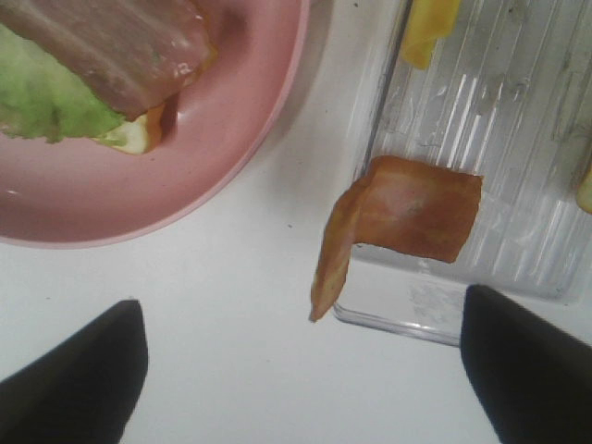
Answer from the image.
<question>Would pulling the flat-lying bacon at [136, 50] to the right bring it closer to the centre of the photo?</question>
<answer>yes</answer>
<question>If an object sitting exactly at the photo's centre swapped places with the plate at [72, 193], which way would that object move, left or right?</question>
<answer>left</answer>
